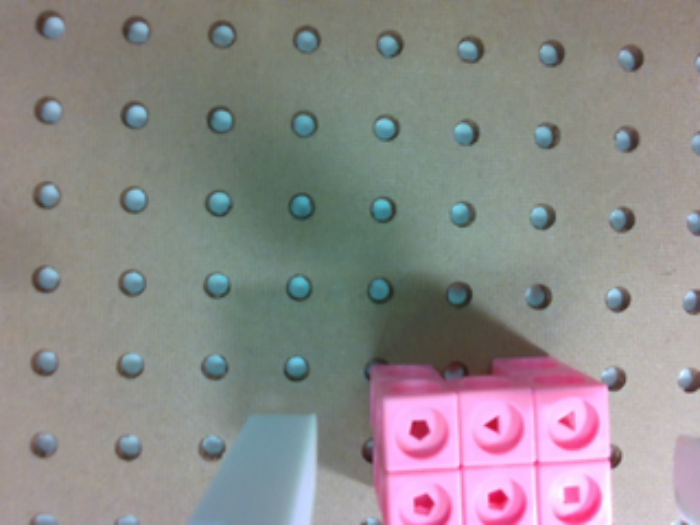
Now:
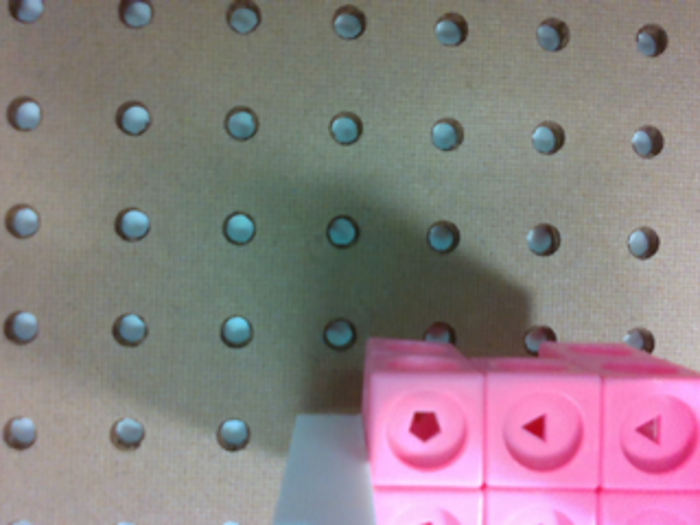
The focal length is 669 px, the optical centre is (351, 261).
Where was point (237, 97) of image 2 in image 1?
[298, 186]
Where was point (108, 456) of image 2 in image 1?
[196, 465]
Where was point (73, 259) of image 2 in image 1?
[171, 312]
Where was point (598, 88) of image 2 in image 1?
[582, 177]
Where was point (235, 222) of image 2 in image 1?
[295, 282]
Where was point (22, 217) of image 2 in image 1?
[132, 279]
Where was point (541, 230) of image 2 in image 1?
[536, 288]
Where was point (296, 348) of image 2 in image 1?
[343, 382]
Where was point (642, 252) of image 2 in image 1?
[617, 306]
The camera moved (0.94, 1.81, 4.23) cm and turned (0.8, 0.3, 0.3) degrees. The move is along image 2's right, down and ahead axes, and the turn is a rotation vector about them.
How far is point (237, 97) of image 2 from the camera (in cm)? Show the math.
In image 1: (298, 186)
Lens distortion: small
Corrected for the turn = (298, 186) rotated by (-0.8, -0.3, -0.3) degrees = (294, 196)
Parallax in y = 196 − 97 = 99 px
Pixels from centre = 196 − 261 = -65 px
Depth = (focal length × move down − pixels from centre × move ahead) / parallax = (669 × 1.81 − (-65) × 4.23) / 99 = (1210.89 − (-274.95)) / 99 = 1485.84 / 99 = 15.0 cm
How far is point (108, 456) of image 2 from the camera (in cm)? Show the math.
In image 1: (196, 465)
Lens distortion: small
Corrected for the turn = (196, 465) rotated by (-0.8, -0.3, -0.3) degrees = (193, 476)
Parallax in x = 193 − 108 = 85 px
Pixels from centre = 193 − 351 = -158 px
Depth = (focal length × move right − pixels from centre × move ahead) / parallax = (669 × 0.94 − (-158) × 4.23) / 85 = (628.86 − (-668.34)) / 85 = 1297.2 / 85 = 15.3 cm
